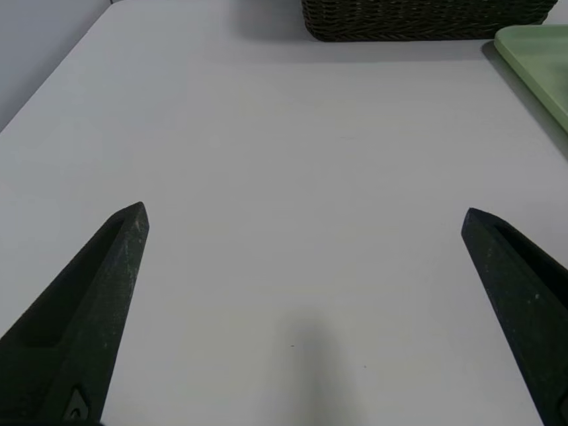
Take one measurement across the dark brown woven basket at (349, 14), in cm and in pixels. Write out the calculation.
True size ≈ 23.8 cm
Edges: (303, 15), (547, 15)
Size in the image = 547 - 303 = 244 px
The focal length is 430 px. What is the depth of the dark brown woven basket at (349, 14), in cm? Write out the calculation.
Depth = focal length * true size / size in the image = 430 * 23.8 / 244 = 41.9 cm
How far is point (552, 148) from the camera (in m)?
0.296
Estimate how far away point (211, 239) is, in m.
0.243
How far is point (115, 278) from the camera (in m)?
0.096
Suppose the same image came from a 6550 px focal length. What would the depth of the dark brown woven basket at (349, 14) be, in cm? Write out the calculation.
Depth = focal length * true size / size in the image = 6550 * 23.8 / 244 = 638.9 cm
